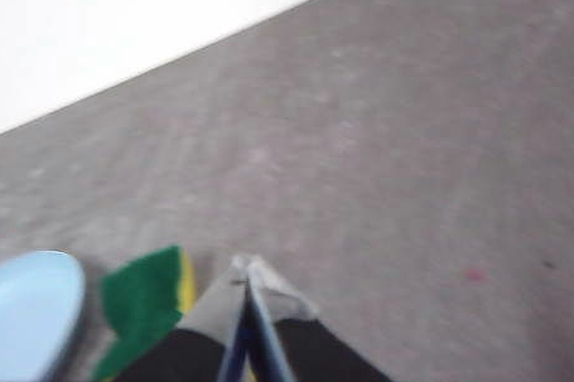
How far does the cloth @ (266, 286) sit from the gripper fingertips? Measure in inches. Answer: The fingertips are 0.8 in from the cloth @ (266, 286).
